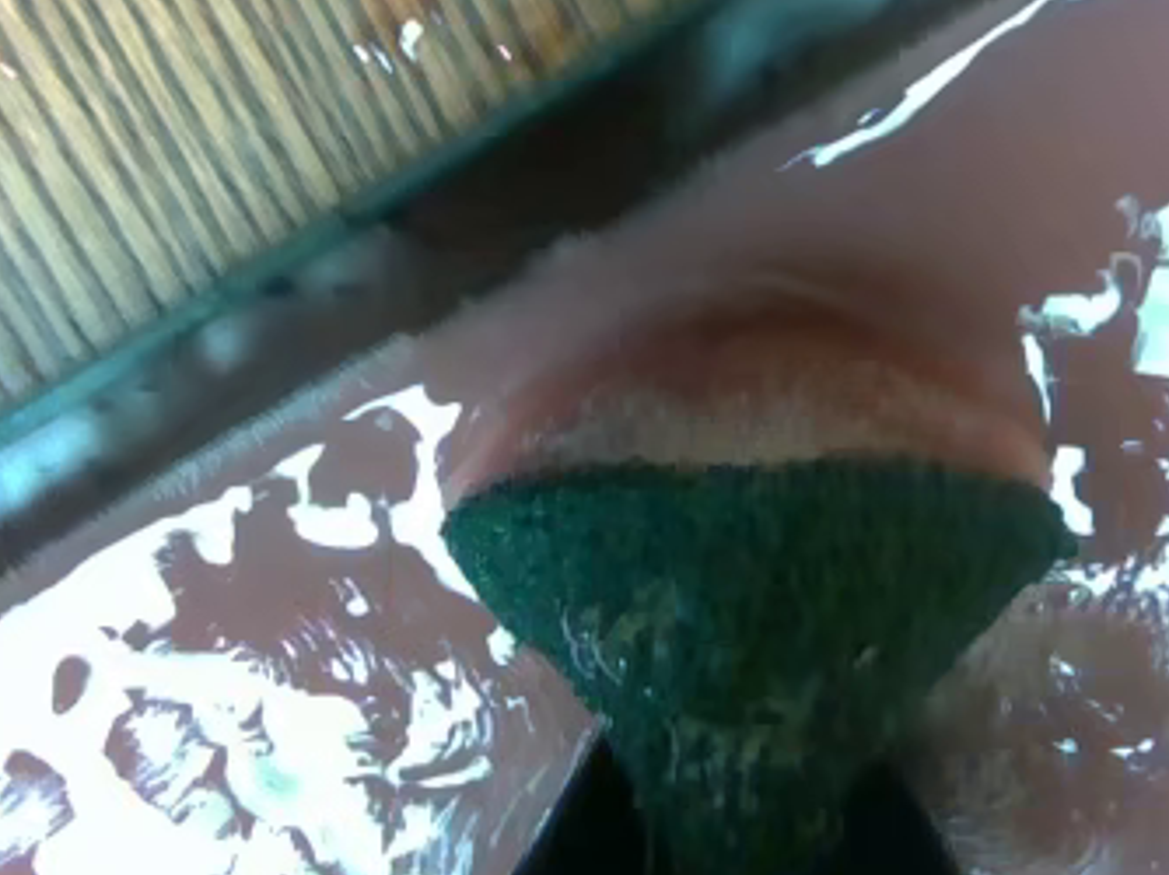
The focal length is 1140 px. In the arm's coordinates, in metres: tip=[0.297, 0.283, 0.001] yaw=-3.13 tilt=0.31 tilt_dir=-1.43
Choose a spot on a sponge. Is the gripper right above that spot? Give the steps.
Sponge: at (750, 603)
Going straight down, the gripper lands at: (726, 725)
Error right in the picture ≈ 0.003 m
Error up in the picture ≈ 0.018 m
Picture right, in the arm's axes = (cos(yaw), sin(yaw)) = (cos(-3.13), sin(-3.13)) = (-1.000, -0.012)
Picture up, in the arm's axes = (-sin(yaw), cos(yaw)) = (0.012, -1.000)
Move = error right × picture right + error up × picture up = 0.003 × (-1.000, -0.012) + 0.018 × (0.012, -1.000) = (-0.003, -0.018) m
Goal = tip + move = (0.297, 0.283) + (-0.003, -0.018) = (0.294, 0.265) m
Length of the move = √((-0.003)² + (-0.018)²) = 0.018 m
Lined up (within 0.02 m)? 0.018 < 0.02, so yes
